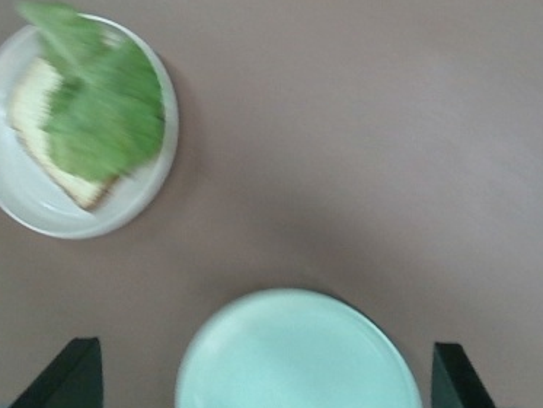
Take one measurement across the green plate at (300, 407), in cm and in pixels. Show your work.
Real size ≈ 19.8 cm
Edges: (176, 394), (418, 394)
Apparent size = 418 - 176 = 242 px
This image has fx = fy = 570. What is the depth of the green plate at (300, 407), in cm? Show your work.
Distance = focal length × real size / apparent size = 570 × 19.8 / 242 = 46.6 cm
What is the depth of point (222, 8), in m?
0.506
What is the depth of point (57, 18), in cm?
49.5
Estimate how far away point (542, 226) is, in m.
0.446
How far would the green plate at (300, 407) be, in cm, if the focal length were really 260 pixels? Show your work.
Distance = focal length × real size / apparent size = 260 × 19.8 / 242 = 21.3 cm
